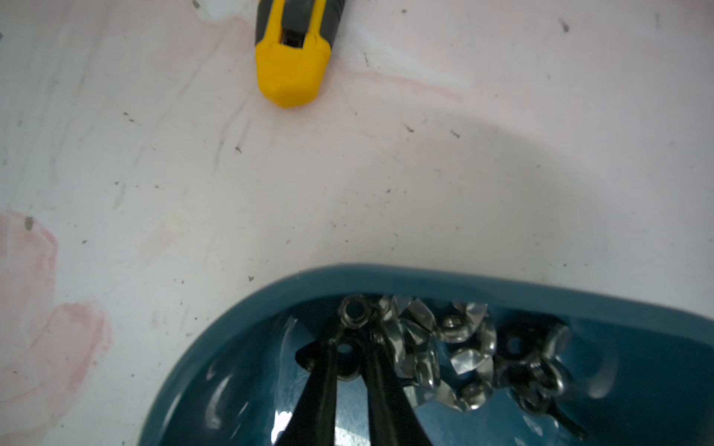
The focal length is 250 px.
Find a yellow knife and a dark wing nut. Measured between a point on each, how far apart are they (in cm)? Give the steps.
Yellow knife: pixel (292, 58), depth ≈ 10.3 cm
Dark wing nut: pixel (345, 357), depth ≈ 10.7 cm
Offset in the image plane ≈ 12.0 cm
Depth offset = 10.7 − 10.3 = 0.4 cm
Straight-line distance = √(offset in the image plane² + depth offset²) = √(12.0² + 0.4²) = 12.0 cm
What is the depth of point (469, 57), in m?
0.122
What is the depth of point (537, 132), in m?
0.122
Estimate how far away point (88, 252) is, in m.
0.117
